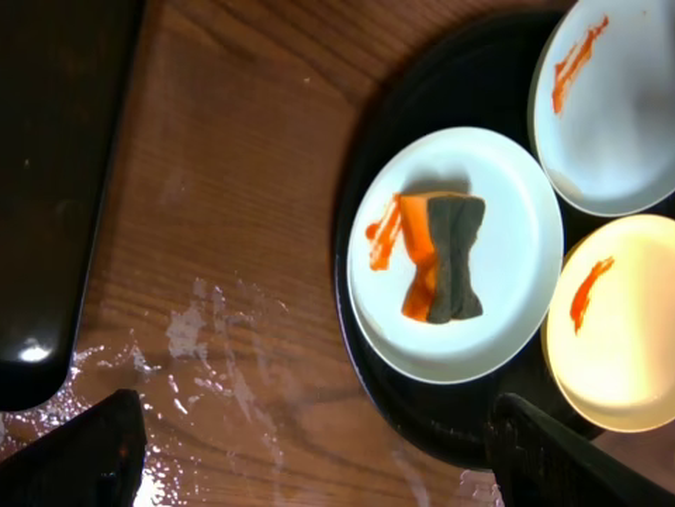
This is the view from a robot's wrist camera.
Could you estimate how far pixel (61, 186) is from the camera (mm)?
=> about 251 mm
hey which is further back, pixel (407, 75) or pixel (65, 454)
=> pixel (407, 75)
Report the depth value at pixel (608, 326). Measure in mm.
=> about 412 mm
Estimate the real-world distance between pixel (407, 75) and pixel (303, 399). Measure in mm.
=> about 235 mm
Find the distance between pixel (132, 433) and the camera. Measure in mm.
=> about 94 mm
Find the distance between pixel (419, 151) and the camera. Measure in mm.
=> about 319 mm
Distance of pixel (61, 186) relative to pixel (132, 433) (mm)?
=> about 208 mm
